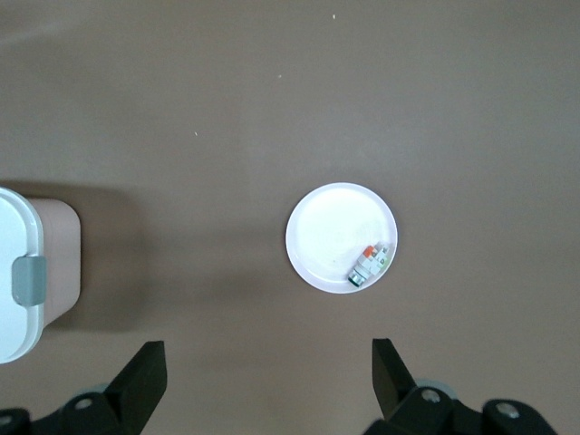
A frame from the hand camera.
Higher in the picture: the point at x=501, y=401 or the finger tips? The finger tips
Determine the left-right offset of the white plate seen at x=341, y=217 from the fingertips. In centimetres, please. Right: 9.8 centimetres
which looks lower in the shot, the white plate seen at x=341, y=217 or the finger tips The finger tips
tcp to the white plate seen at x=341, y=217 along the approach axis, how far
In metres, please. 0.432 metres
